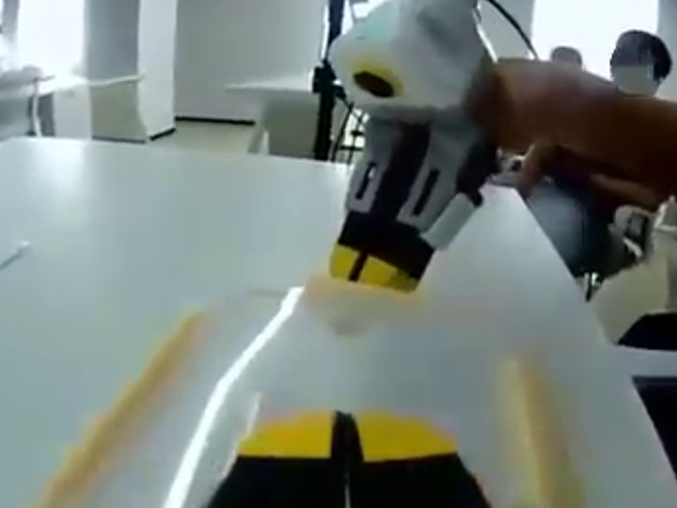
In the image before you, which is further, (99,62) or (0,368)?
(99,62)

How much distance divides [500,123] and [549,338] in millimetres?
182

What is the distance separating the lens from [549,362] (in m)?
0.276

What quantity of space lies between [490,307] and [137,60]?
4396mm

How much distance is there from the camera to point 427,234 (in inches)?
8.46

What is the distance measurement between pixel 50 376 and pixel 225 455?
0.134 m

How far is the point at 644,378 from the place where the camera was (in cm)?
36.1

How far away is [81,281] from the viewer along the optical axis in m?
0.320

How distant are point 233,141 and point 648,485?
4.122 m

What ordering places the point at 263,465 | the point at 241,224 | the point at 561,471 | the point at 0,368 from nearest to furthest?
1. the point at 263,465
2. the point at 561,471
3. the point at 0,368
4. the point at 241,224

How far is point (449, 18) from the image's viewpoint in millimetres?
175

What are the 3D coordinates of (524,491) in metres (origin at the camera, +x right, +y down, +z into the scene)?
(0.097, 0.128, 0.179)

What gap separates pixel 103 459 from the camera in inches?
6.90

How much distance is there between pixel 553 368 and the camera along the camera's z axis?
0.269 m

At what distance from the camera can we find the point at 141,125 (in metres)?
3.746

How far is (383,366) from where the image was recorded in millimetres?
271

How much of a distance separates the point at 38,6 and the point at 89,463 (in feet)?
20.012

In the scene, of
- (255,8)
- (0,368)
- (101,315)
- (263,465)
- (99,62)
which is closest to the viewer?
(263,465)

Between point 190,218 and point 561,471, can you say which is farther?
point 190,218

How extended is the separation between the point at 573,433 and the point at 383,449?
19.3 cm

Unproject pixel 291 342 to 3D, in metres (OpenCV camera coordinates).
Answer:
(-0.033, 0.062, 0.286)

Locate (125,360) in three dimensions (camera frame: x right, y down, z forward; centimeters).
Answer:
(-14.2, 7.4, 24.6)
